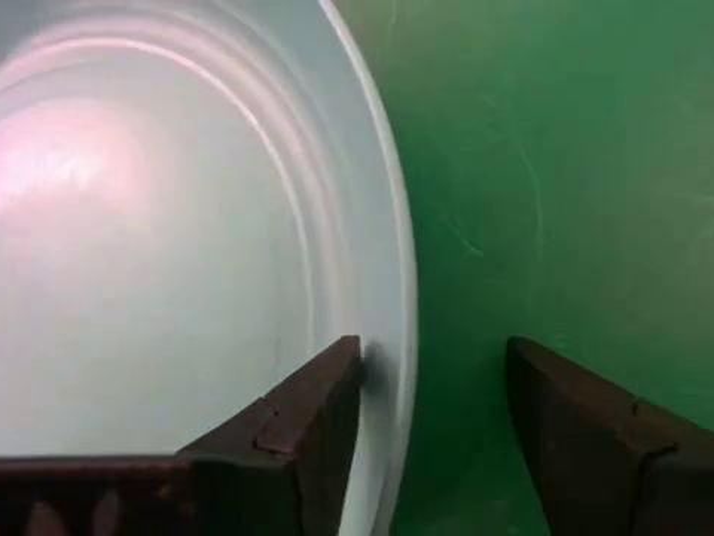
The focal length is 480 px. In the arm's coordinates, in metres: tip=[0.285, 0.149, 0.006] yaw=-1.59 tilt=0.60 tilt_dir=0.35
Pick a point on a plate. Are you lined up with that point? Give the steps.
Plate: at (161, 228)
Going straight down, the gripper lands at: (436, 356)
Gap right in the image ≈ -0.079 m
Gap up in the image ≈ 0.036 m
Image right, in the arm's axes = (cos(yaw), sin(yaw)) = (cos(-1.59), sin(-1.59)) = (-0.019, -1.000)
Image up, in the arm's axes = (-sin(yaw), cos(yaw)) = (1.000, -0.019)
Move = gap right · image right + gap up · image up = -0.079 · (-0.019, -1.000) + 0.036 · (1.000, -0.019) = (0.038, 0.078) m
Target = tip + move = (0.285, 0.149) + (0.038, 0.078) = (0.323, 0.227) m
Length of the move = √(0.038² + 0.078²) = 0.087 m
Lined up (within 0.02 m)? 0.087 ≥ 0.02, so no
